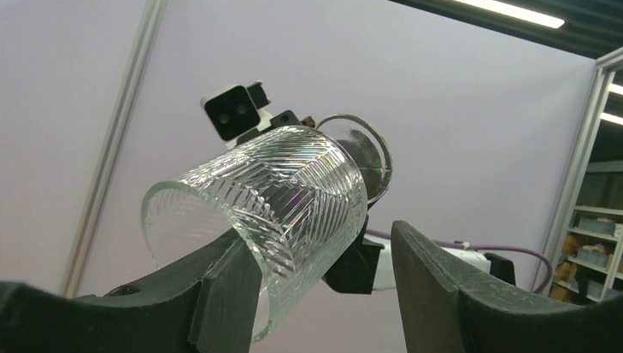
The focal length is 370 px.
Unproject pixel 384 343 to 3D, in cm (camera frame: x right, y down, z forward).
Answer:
(16.9, 38.2, 83.3)

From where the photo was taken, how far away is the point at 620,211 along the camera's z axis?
166.53 inches

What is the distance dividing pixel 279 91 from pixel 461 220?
0.504 m

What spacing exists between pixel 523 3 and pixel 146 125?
8.657ft

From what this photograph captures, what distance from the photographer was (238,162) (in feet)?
0.499

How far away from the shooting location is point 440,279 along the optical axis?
0.083 meters

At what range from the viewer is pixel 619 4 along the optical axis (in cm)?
214.3

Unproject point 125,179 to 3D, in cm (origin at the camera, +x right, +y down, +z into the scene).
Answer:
(-43.5, 0.8, 88.1)

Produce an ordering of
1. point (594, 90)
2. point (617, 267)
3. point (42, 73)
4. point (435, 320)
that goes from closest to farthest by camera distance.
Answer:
point (435, 320), point (594, 90), point (42, 73), point (617, 267)

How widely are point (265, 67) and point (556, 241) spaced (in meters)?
0.756

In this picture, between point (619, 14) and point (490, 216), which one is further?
point (619, 14)

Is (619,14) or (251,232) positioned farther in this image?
(619,14)

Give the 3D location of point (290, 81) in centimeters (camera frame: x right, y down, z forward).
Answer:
(-4.6, -21.5, 84.2)

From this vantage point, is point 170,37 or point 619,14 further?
point 619,14

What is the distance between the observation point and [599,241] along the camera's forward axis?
14.433 ft

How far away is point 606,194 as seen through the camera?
14.845ft

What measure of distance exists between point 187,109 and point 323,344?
0.625 metres

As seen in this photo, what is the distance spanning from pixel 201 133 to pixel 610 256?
5.157 m

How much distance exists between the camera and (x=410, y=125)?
0.819 m

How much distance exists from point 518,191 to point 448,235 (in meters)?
0.186

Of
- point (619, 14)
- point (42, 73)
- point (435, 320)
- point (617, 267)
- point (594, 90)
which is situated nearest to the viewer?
point (435, 320)

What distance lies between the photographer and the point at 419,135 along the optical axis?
0.817m

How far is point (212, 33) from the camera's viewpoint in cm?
85.9
